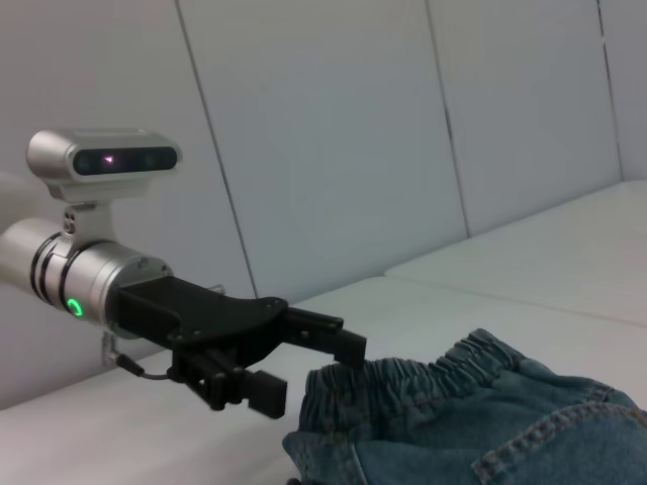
[INFO] the point at (306, 201) observed depth: 0.906 metres
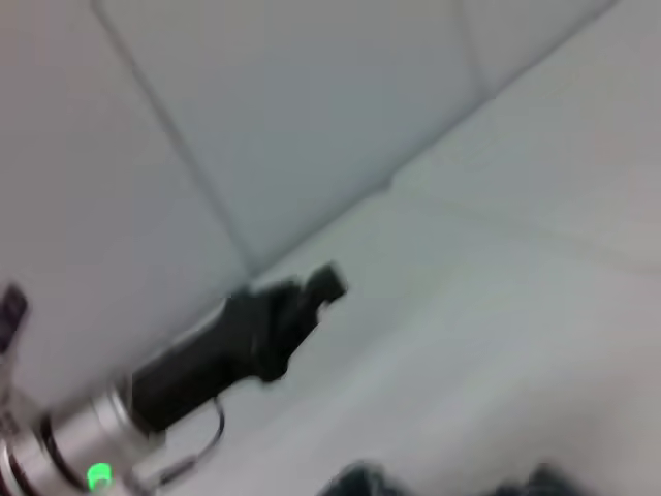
[INFO] the point at (575, 185) observed depth: 0.581 metres
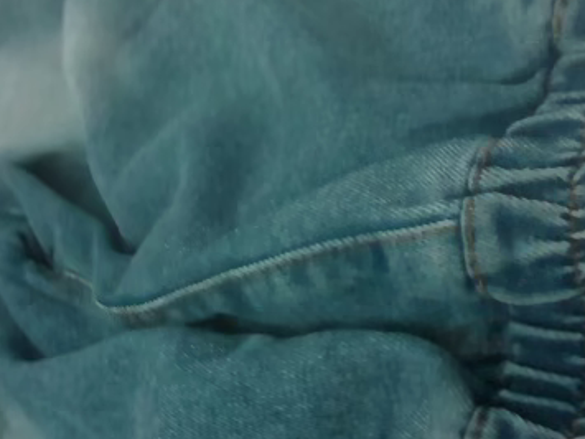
[INFO] the point at (341, 304) observed depth: 0.250 metres
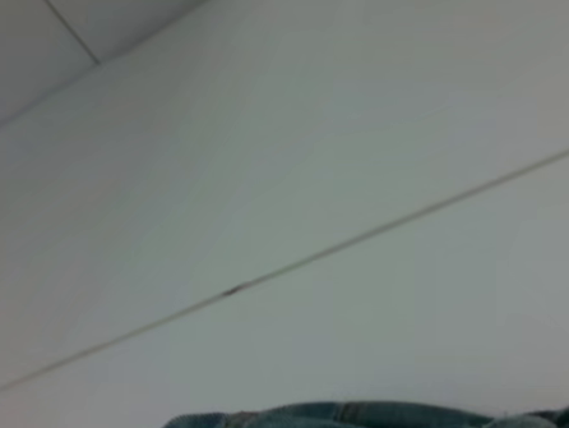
[INFO] the point at (240, 193) observed depth: 0.493 metres
